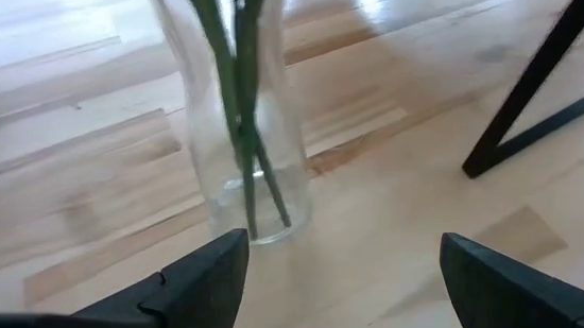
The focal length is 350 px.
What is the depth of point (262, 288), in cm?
17.4
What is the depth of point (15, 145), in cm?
21.7
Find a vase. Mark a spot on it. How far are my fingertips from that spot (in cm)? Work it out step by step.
Where the fingertips would meet: pixel (349, 249), depth ~ 11.0 cm
Vase: pixel (245, 142), depth ~ 14.5 cm
Ahead = object depth - fingertip depth = 14.5 - 11.0 = 3.5 cm
Right of the fingertips ~ -4.0 cm
Down from the fingertips ~ -3.9 cm
Total distance = sqrt(ahead**2 + right**2 + down**2) = sqrt(3.5**2 + (-4.0)**2 + (-3.9)**2) = 6.6 cm
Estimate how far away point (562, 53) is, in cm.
14.0
